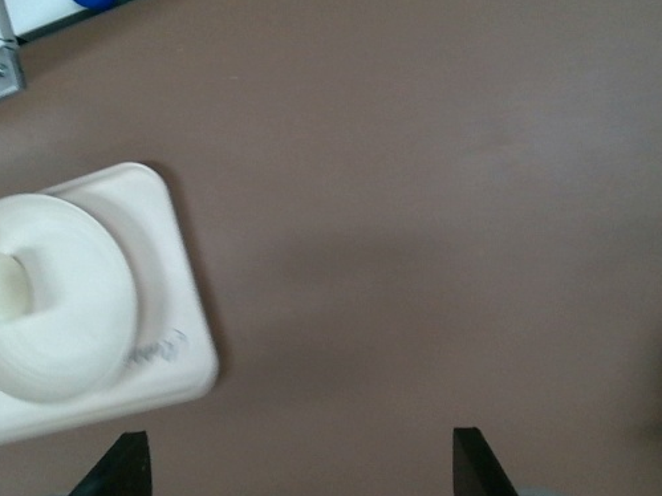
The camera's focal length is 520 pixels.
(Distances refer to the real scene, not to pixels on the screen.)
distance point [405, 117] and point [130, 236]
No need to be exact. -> 0.27 m.
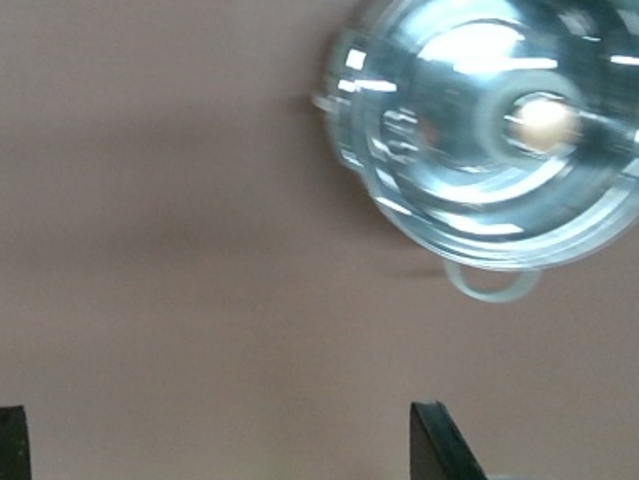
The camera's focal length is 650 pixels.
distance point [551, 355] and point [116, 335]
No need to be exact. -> 0.44 m.
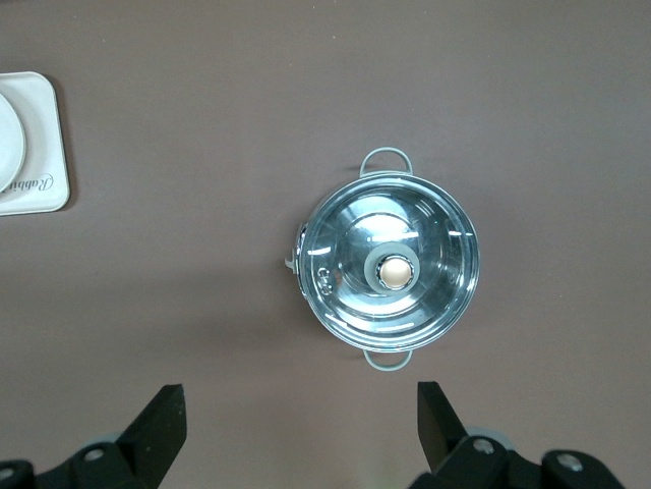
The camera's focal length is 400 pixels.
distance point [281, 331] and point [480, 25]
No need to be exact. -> 0.59 m.
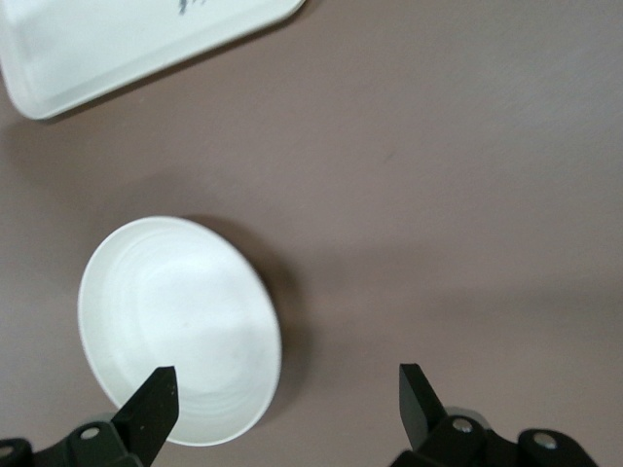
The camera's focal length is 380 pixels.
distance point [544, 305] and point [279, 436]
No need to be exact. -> 0.23 m.
